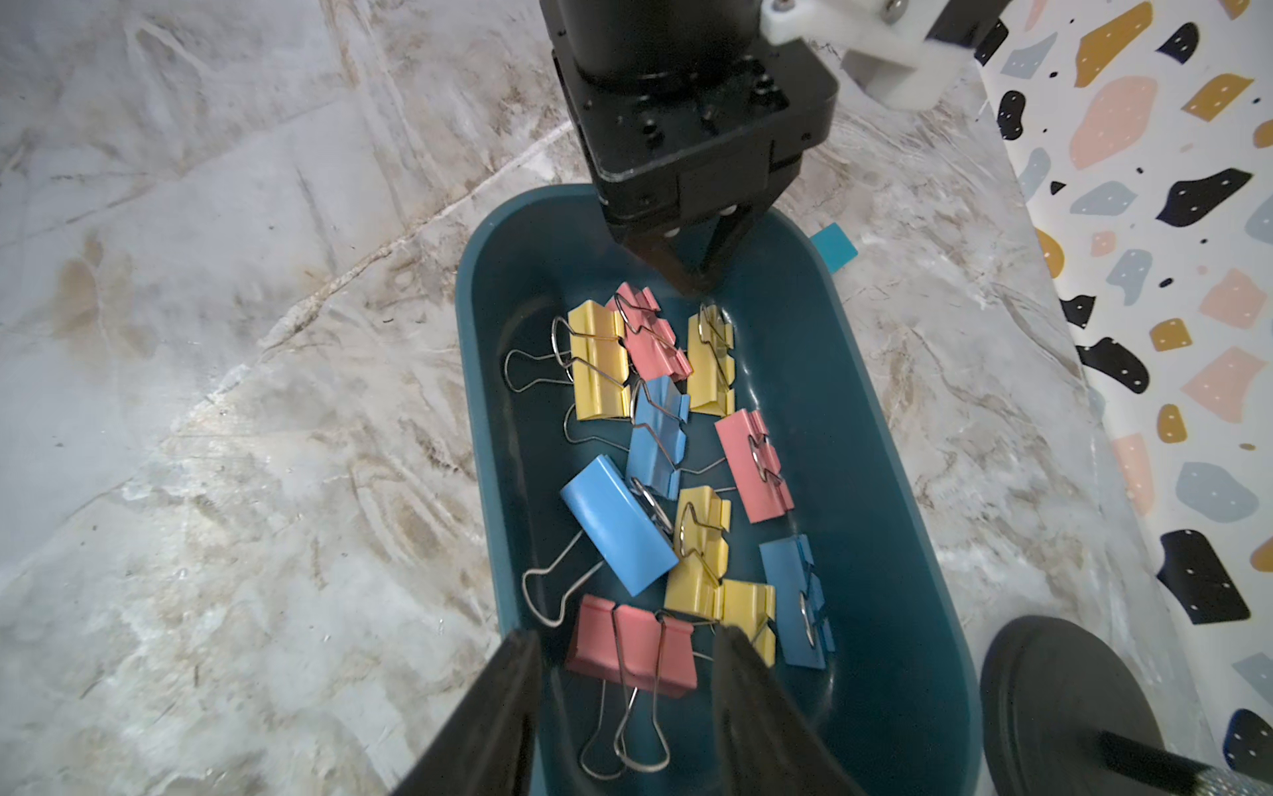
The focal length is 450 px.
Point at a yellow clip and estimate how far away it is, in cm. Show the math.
Pixel: (603, 399)
Endpoints: (595, 302), (603, 418)
Apparent size = √((603 - 595)² + (418 - 302)²) = 116 px
Real size ≈ 5.3 cm
Depth = focal length · real size / apparent size = 450 · 5.3 / 116 = 20.6 cm
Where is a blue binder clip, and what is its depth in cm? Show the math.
Pixel: (656, 452)
Endpoints: (651, 490), (666, 376)
Apparent size = √((666 - 651)² + (490 - 376)²) = 115 px
Real size ≈ 5.2 cm
Depth = focal length · real size / apparent size = 450 · 5.2 / 115 = 20.3 cm
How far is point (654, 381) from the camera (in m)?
0.221
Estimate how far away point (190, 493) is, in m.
0.170
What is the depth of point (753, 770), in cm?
7.1
